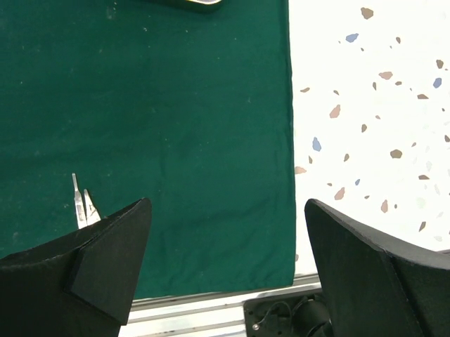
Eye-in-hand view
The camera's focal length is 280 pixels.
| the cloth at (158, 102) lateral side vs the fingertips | Left. |
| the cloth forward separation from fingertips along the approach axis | 223 mm. |
